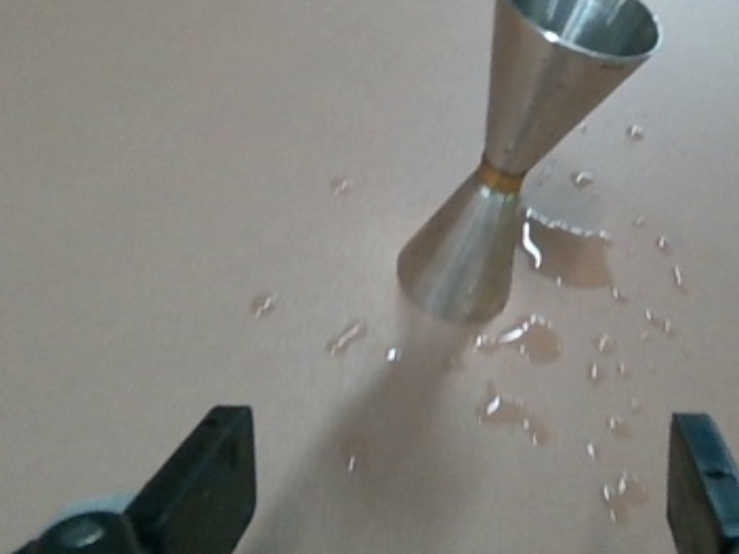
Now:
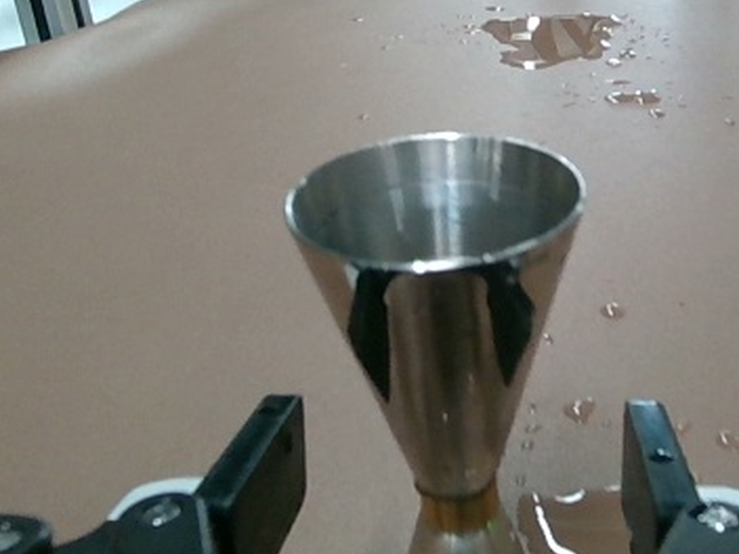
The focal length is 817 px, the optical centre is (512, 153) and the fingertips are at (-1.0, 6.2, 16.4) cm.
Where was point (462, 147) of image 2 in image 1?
out of view
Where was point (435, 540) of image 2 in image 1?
[477, 187]
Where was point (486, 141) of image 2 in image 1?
out of view
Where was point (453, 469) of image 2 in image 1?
[509, 154]
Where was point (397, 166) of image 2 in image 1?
out of view
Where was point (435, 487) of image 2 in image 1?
[493, 159]
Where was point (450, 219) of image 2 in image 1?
[578, 21]
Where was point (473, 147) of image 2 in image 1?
out of view
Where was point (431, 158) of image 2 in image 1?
out of view
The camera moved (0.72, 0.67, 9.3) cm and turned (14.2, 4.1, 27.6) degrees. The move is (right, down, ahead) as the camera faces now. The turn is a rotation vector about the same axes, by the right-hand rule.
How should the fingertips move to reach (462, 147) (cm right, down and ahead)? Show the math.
Match in image 1: out of view, so can't triangulate
Estimated depth: about 14.7 cm
Right of the camera = (x - centre x) * depth / focal length = (462 - 512) * 14.7 / 817 = -0.9 cm
Down from the camera = (y - centre y) * depth / focal length = (147 - 153) * 14.7 / 817 = -0.1 cm
From the fingertips = (right, down, depth) - fingertips = (-0.9, -0.1, 14.7) - (-1.0, 6.2, 16.4) = (0.1, -6.3, -1.7) cm
Is that point where the fingertips would close? no
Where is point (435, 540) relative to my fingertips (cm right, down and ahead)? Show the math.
Match in image 1: (477, 187)
Lens distortion: small
Without the rotation = (477, 187) rotated by (-14.2, -4.1, -27.6) degrees = (488, 417)
Shift in y = 417 - 540 = -123 px
Pixels from centre = 417 - 153 = 264 px
Depth = (focal length * move down - pixels from centre * move ahead) / shift = (817 * 0.67 - 264 * 9.3) / (-123) = (547.39 - 2455.2) / (-123) = -1907.81 / (-123) = 15.5 cm
Right of the camera = (x - centre x) * depth / focal length = (435 - 512) * 15.5 / 817 = -1.5 cm
Down from the camera = (y - centre y) * depth / focal length = (540 - 153) * 15.5 / 817 = 7.3 cm
From the fingertips = (right, down, depth) - fingertips = (-1.5, 7.3, 15.5) - (-1.0, 6.2, 16.4) = (-0.5, 1.1, -0.9) cm
Is that point where the fingertips would close? maybe
